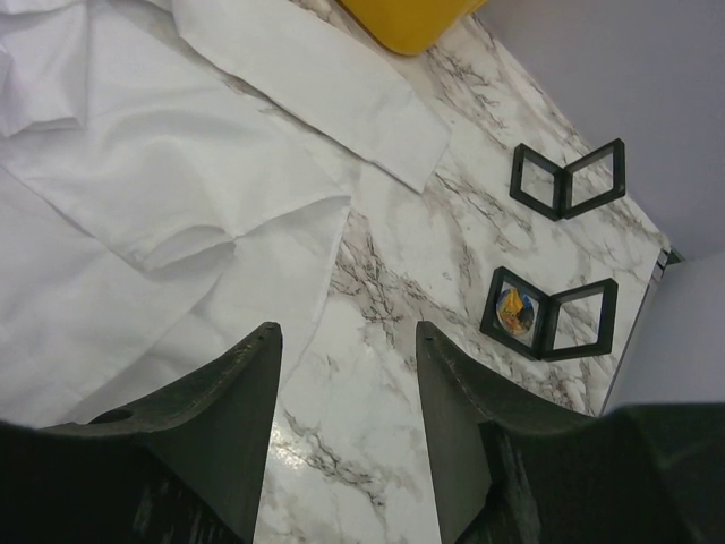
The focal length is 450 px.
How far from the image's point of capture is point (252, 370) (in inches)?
4.36

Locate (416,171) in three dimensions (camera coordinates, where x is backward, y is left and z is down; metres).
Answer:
(-0.420, -0.048, -0.097)

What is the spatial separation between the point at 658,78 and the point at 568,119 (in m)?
0.106

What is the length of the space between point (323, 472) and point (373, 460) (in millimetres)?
40

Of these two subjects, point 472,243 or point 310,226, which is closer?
point 310,226

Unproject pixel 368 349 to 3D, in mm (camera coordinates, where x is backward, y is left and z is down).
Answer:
(-353, -3, 60)

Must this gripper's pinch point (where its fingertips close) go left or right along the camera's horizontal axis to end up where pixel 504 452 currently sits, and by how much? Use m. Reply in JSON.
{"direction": "right", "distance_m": 0.024}

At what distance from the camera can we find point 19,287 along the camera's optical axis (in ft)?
0.740

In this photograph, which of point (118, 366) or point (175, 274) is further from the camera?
point (175, 274)

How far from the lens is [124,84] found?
0.305 meters

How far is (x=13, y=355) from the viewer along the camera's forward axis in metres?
0.220

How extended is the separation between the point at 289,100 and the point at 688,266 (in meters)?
0.555

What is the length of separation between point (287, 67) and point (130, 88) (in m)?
0.129

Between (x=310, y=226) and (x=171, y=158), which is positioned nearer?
(x=171, y=158)

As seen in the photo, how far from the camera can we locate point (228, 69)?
35.8cm

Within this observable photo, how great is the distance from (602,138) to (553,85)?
9.3 cm

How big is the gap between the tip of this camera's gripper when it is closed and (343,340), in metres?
0.200

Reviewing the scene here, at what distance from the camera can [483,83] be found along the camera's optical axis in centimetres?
51.0

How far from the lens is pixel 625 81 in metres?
0.504

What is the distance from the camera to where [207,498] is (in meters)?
0.081

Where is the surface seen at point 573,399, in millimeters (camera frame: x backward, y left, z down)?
(-435, -205, 123)

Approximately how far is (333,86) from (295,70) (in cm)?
3.6

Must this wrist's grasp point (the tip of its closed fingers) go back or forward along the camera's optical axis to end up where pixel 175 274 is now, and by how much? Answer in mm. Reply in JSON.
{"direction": "forward", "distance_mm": 125}

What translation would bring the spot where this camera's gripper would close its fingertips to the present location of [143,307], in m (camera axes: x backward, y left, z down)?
(-0.109, 0.124, 0.000)

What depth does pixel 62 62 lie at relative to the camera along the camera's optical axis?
28.2 centimetres

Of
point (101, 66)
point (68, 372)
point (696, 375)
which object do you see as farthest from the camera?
point (696, 375)

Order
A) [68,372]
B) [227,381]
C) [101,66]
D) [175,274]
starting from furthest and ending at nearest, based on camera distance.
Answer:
[101,66] → [175,274] → [68,372] → [227,381]
